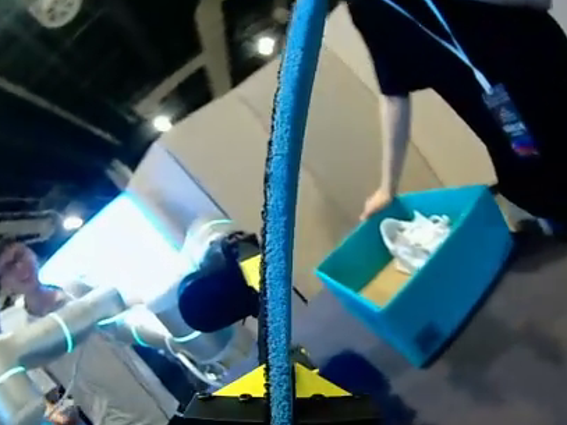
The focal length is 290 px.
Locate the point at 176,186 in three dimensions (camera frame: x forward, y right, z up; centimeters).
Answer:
(186.2, -70.9, 19.1)

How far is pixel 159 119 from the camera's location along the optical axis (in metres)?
5.278

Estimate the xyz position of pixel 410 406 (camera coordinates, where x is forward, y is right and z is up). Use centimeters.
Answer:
(33.4, 19.1, -27.9)

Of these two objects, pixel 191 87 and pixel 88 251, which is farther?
pixel 191 87

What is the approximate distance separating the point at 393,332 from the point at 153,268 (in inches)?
69.67

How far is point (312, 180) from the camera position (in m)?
2.067

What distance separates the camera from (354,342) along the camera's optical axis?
1.925 ft

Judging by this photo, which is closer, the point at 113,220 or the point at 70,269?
the point at 70,269

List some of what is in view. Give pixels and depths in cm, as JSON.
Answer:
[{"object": "insole", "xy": [286, 194], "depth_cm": 7.2}]

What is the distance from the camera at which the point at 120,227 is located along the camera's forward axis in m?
1.768

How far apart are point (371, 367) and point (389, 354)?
42 millimetres

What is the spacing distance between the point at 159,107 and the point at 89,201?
2.388m

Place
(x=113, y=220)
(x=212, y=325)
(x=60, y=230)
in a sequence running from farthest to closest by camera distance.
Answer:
(x=60, y=230)
(x=113, y=220)
(x=212, y=325)

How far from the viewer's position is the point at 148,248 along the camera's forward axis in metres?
1.827

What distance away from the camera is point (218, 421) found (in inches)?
2.51

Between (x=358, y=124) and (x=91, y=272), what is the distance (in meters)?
2.164

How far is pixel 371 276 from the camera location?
2.488ft

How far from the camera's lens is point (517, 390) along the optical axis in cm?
22.2
